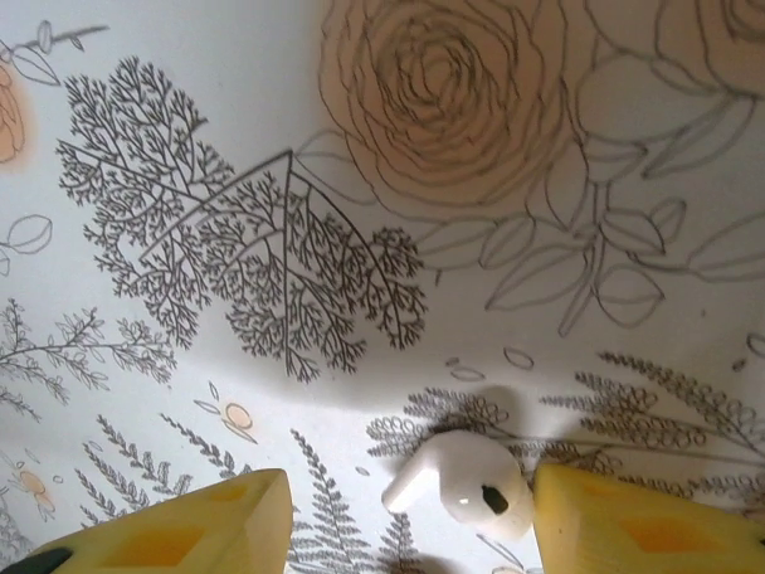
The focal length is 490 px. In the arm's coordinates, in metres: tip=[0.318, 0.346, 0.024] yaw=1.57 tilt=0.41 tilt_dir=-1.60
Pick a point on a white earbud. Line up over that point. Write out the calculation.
White earbud: pixel (485, 494)
Spot straight below the gripper: (422, 470)
Offset right in the picture ≈ 0.013 m
Offset up in the picture ≈ 0.003 m
Picture right, in the arm's axes = (cos(yaw), sin(yaw)) = (cos(1.57), sin(1.57)) = (0.001, 1.000)
Picture up, in the arm's axes = (-sin(yaw), cos(yaw)) = (-1.000, 0.001)
Move = offset right × picture right + offset up × picture up = 0.013 × (0.001, 1.000) + 0.003 × (-1.000, 0.001) = (-0.003, 0.013) m
Goal = tip + move = (0.318, 0.346) + (-0.003, 0.013) = (0.315, 0.359) m
Length of the move = √((-0.003)² + 0.013²) = 0.013 m
Already lined up (within 0.02 m)? 0.013 < 0.02, so yes
